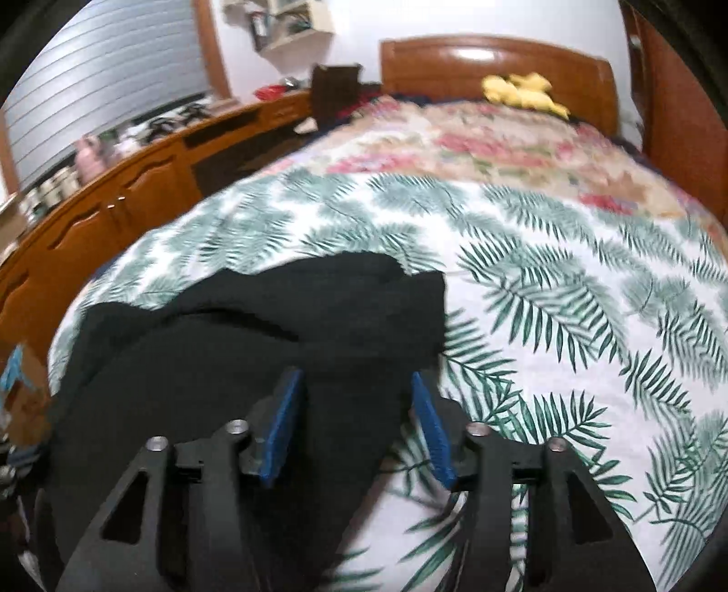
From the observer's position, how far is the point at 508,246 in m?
0.291

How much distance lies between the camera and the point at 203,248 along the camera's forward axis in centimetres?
37.7

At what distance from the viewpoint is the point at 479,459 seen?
0.205ft

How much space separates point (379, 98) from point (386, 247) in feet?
4.702

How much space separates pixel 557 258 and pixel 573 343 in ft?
0.415

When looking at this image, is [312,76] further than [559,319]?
Yes

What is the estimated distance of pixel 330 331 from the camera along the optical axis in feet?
0.479

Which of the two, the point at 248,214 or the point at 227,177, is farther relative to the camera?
the point at 227,177

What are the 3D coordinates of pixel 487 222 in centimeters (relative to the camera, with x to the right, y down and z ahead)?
(17.6, -10.6, 33.5)

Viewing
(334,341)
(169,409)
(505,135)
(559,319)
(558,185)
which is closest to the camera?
(169,409)

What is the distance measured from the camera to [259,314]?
0.149 metres

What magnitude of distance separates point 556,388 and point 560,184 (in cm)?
48.3

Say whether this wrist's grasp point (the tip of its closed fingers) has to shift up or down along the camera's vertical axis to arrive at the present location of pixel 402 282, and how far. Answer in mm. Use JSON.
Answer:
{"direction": "up", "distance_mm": 50}

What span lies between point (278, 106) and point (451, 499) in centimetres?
179.8

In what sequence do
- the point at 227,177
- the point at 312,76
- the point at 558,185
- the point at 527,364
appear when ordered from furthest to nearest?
the point at 227,177, the point at 312,76, the point at 558,185, the point at 527,364

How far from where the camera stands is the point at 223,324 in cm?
14.7

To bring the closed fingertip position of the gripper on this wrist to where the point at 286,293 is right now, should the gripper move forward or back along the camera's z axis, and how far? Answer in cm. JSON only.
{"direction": "forward", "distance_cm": 3.6}

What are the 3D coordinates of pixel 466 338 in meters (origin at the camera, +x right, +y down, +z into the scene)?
(0.089, 0.029, 0.212)

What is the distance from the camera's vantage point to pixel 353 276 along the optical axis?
6.99 inches

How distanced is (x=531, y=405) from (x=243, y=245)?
0.399m

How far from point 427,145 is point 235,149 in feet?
3.492

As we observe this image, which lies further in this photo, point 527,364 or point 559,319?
point 559,319

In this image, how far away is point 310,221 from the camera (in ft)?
1.335

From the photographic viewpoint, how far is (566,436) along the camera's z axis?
0.428ft

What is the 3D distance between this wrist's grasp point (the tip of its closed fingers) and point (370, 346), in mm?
23

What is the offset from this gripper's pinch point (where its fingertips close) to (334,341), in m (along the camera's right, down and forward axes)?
(-0.012, -0.017, 0.014)

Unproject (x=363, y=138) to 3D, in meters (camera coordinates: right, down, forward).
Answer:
(0.028, -0.565, 0.851)
